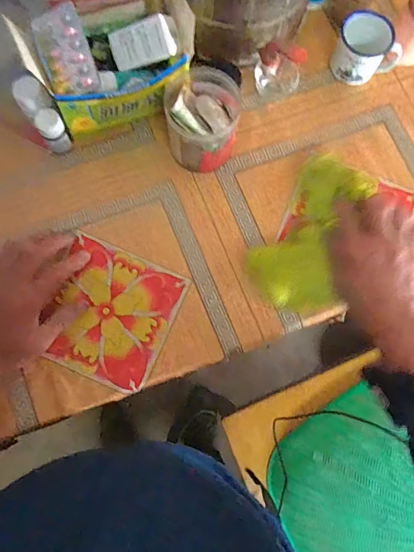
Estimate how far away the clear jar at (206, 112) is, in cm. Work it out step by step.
Opposite edges: (201, 65), (201, 173)
True size ≈ 13.1 cm
Size in pixels = 173 - 65 = 108 px
Focal length ≈ 400 px
Depth = focal length * true size / size in pixels = 400 * 13.1 / 108 = 48.5 cm
